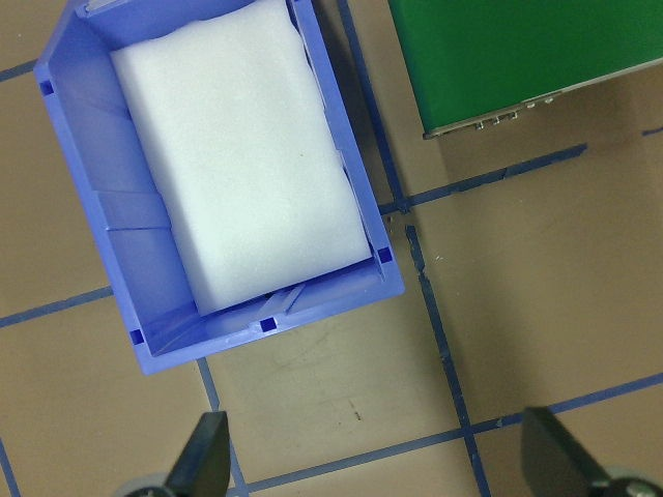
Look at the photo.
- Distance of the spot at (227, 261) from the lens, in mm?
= 440
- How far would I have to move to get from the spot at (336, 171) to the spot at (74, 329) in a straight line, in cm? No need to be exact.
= 32
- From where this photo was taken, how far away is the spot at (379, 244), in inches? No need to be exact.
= 13
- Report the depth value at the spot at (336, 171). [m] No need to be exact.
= 0.43
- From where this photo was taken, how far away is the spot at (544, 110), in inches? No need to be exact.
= 18
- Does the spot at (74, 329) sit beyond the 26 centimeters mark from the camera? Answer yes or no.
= Yes
